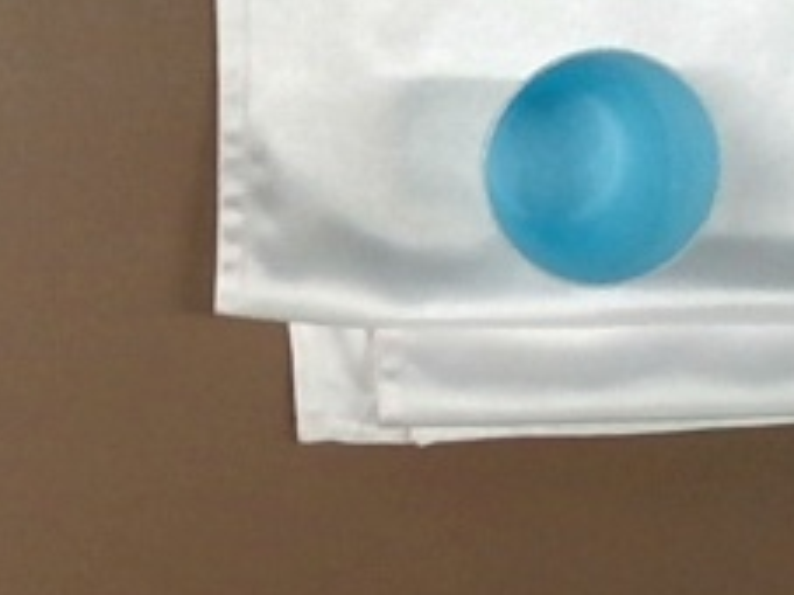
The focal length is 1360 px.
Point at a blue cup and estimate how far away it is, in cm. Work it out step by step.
Position in the image: (603, 166)
Opposite edges: (527, 256), (680, 78)
Size in the image = sqrt((680 - 527)^2 + (256 - 78)^2) = 235 px
Physical size: about 7.9 cm
Depth = focal length * physical size / size in the image = 1360 * 7.9 / 235 = 45.7 cm
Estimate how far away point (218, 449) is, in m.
0.543
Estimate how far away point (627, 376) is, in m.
0.524
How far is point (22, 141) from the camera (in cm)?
51.9
